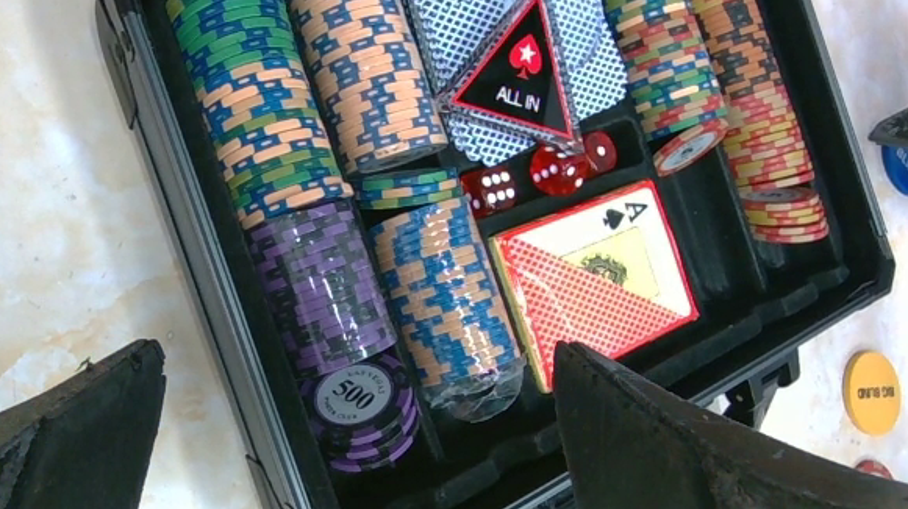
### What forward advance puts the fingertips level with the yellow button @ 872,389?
11.6 cm

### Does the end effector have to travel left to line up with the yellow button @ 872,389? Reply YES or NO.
NO

